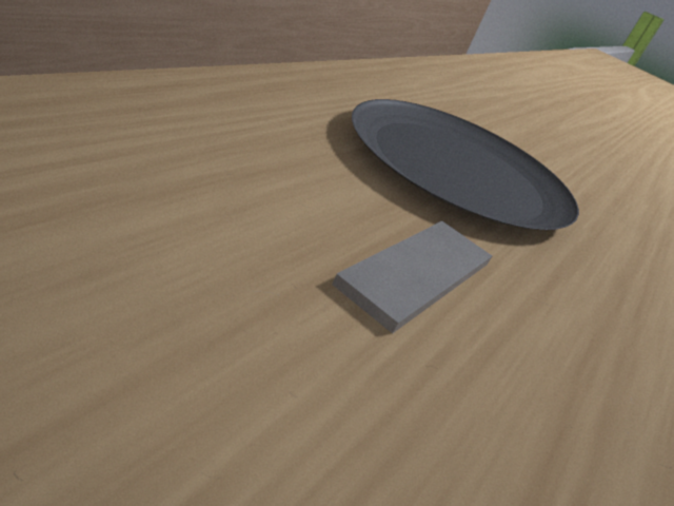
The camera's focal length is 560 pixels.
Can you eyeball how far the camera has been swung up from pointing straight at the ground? 58 deg
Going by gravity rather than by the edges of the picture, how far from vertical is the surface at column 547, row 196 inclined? 73 deg
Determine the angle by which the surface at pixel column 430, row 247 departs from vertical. 90 deg
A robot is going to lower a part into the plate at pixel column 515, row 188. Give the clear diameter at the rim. 6.3 inches
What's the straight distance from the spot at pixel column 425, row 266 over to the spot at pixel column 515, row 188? 6.3 inches
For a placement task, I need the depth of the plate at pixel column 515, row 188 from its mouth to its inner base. 0.3 inches
